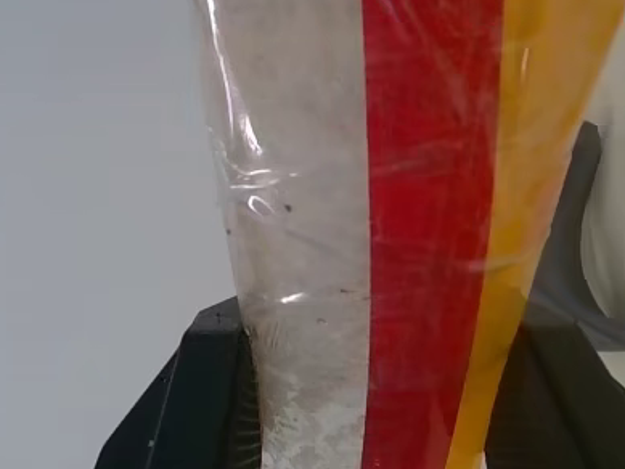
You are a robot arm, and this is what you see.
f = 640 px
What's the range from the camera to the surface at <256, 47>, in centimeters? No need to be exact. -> 6 centimeters.
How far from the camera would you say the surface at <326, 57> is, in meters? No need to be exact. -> 0.06 meters.
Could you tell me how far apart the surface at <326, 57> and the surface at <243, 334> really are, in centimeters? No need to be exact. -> 4 centimeters.
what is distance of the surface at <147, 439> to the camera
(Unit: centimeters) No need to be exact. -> 6 centimeters.
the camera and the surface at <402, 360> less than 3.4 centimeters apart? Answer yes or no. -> No.
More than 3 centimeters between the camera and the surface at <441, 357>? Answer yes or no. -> Yes.
